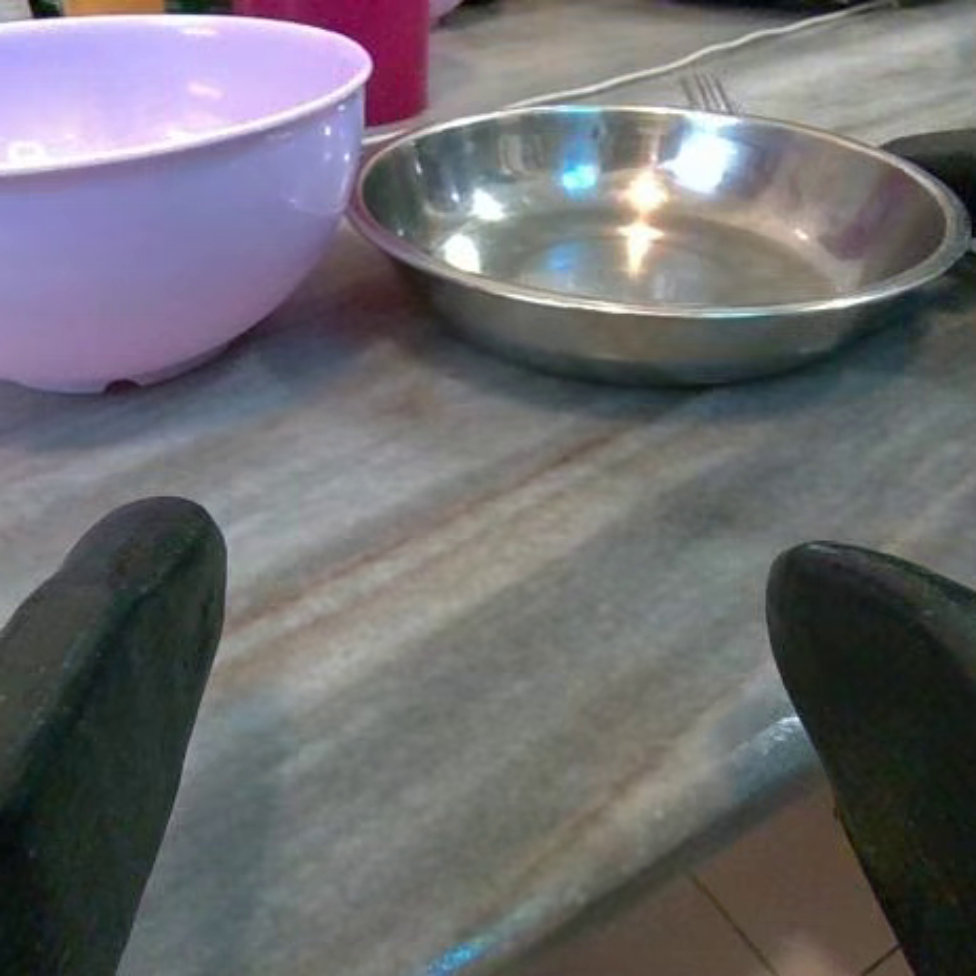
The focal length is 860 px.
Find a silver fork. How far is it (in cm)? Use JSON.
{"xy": [707, 93], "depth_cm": 40.1}
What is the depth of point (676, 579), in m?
0.153
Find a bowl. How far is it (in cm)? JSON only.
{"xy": [613, 242], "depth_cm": 25.3}
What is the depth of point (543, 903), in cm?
10.9
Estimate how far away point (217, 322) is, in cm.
18.8
